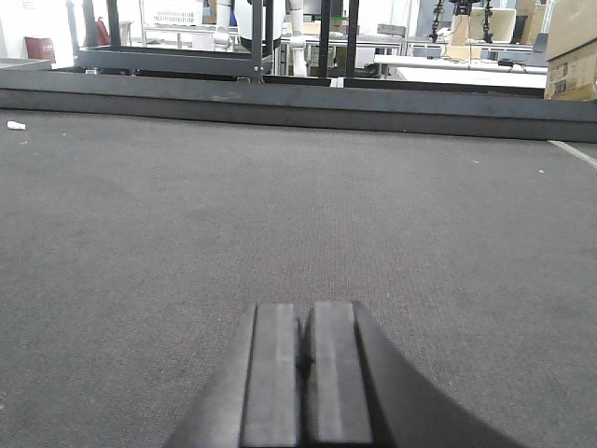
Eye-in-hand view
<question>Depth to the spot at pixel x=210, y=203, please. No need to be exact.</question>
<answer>564 millimetres</answer>
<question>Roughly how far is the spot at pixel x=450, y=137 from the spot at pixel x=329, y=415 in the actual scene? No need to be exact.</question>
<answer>886 millimetres</answer>
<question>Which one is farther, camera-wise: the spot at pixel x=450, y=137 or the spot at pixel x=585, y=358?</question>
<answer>the spot at pixel x=450, y=137</answer>
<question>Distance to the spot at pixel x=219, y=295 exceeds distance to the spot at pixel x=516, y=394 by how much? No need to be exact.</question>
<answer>87 millimetres</answer>
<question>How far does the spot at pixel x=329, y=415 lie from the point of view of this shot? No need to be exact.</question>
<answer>76 millimetres</answer>
